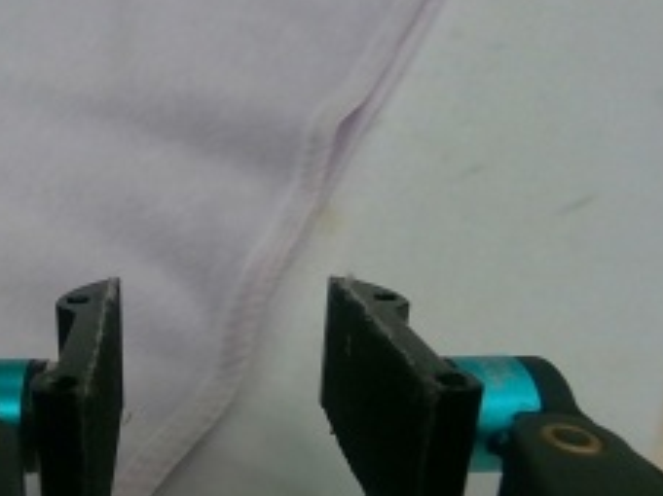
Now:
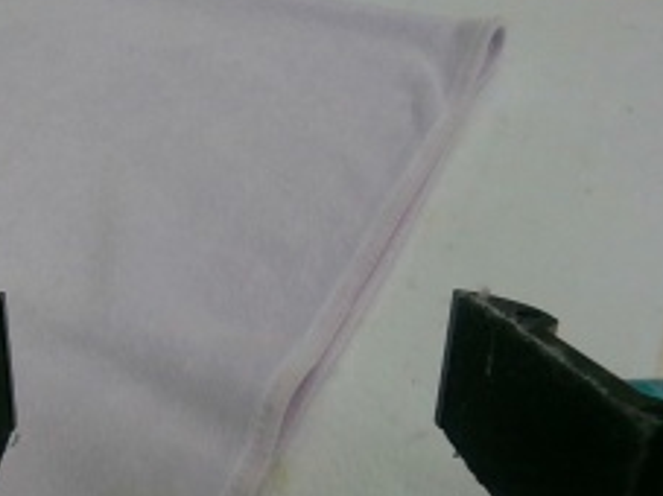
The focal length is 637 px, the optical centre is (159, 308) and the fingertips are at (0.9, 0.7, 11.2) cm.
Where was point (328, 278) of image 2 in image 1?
[366, 30]
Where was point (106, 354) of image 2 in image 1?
[134, 118]
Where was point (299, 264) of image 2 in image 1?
[333, 20]
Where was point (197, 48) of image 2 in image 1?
out of view
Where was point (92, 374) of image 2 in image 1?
[121, 138]
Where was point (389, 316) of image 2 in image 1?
[435, 61]
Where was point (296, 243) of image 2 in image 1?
[328, 3]
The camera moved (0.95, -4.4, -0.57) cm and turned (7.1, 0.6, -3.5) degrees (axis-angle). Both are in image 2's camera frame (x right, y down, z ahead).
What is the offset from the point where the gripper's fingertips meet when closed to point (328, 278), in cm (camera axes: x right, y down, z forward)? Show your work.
Same point in image 1: (366, 30)
Lens distortion: small
Without the rotation = (366, 30) rotated by (-7.1, -0.6, 3.5) degrees = (363, 132)
Parallax in y = 132 - 278 = -146 px
Pixels from centre = 132 - 308 = -176 px
Depth = (focal length · move down - pixels from centre · move ahead) / parallax = (637 · (-4.4) - (-176) · (-0.57)) / (-146) = (-2802.8 - 100.32) / (-146) = -2903.12 / (-146) = 19.9 cm
Right of the camera = (x - centre x) · depth / focal length = (328 - 159) · 19.9 / 637 = 5.3 cm
Down from the camera = (y - centre y) · depth / focal length = (278 - 308) · 19.9 / 637 = -0.9 cm
Offset = (right, down, depth) - fingertips = (5.3, -0.9, 19.9) - (0.9, 0.7, 11.2) = (4.4, -1.6, 8.7) cm
Would the fingertips close on that exact spot? no
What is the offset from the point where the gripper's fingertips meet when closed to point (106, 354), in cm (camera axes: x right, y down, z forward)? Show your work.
Same point in image 1: (134, 118)
Lens distortion: small
Without the rotation = (134, 118) rotated by (-7.1, -0.6, 3.5) degrees = (137, 200)
Parallax in y = 200 - 354 = -154 px
Pixels from centre = 200 - 308 = -108 px
Depth = (focal length · move down - pixels from centre · move ahead) / parallax = (637 · (-4.4) - (-108) · (-0.57)) / (-154) = (-2802.8 - 61.56) / (-154) = -2864.36 / (-154) = 18.6 cm
Right of the camera = (x - centre x) · depth / focal length = (106 - 159) · 18.6 / 637 = -1.5 cm
Down from the camera = (y - centre y) · depth / focal length = (354 - 308) · 18.6 / 637 = 1.3 cm
Offset = (right, down, depth) - fingertips = (-1.5, 1.3, 18.6) - (0.9, 0.7, 11.2) = (-2.4, 0.6, 7.4) cm
Would the fingertips close on that exact spot? no
